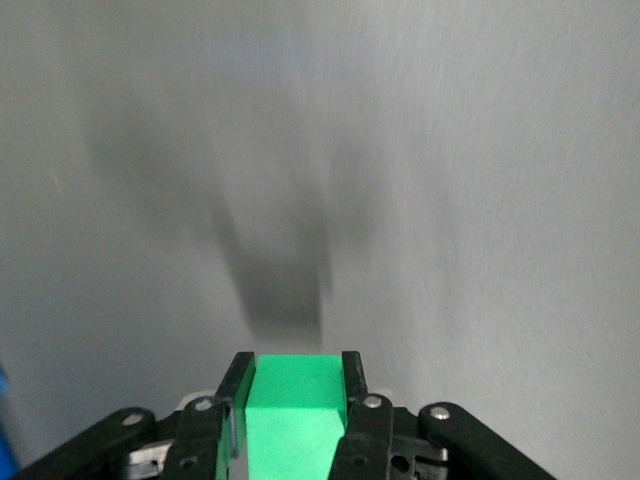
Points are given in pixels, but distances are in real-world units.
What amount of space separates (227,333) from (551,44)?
199 mm

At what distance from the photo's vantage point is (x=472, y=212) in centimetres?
17.8

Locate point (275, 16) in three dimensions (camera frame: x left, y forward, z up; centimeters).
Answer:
(2.1, 16.6, 9.8)

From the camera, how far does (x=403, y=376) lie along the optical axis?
0.20 meters

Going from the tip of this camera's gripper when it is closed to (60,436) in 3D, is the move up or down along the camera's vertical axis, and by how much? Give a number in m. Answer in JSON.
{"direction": "down", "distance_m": 0.053}

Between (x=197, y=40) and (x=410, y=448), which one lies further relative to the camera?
(x=197, y=40)

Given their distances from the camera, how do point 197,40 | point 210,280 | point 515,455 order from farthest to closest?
point 210,280 → point 197,40 → point 515,455

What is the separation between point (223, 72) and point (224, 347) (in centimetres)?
13.6

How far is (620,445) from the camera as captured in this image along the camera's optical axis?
19.8 cm

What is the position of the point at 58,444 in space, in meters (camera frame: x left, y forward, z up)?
(0.160, 0.232, -0.121)

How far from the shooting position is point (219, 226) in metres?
0.19

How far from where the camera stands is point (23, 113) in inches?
7.28

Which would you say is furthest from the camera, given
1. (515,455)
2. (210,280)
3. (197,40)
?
(210,280)

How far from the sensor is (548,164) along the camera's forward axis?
0.17 m

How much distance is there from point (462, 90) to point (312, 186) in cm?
7.7

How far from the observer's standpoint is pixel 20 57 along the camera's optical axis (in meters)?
0.18

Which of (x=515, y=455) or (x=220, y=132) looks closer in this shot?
(x=515, y=455)

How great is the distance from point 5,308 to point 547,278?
0.28m

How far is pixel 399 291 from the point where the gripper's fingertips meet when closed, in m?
0.07

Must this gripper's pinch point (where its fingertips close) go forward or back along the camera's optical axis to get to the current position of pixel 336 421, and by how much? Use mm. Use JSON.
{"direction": "back", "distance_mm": 36}

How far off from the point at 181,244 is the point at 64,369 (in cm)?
10.6

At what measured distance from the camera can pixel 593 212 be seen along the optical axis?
173 millimetres

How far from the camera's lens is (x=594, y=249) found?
0.18 meters

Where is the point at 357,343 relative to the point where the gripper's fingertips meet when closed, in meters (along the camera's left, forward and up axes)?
(-0.028, 0.034, 0.011)

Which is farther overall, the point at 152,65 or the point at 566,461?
the point at 566,461

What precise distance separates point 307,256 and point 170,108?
0.09 meters

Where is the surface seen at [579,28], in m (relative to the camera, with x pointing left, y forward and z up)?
(-0.104, 0.156, 0.088)
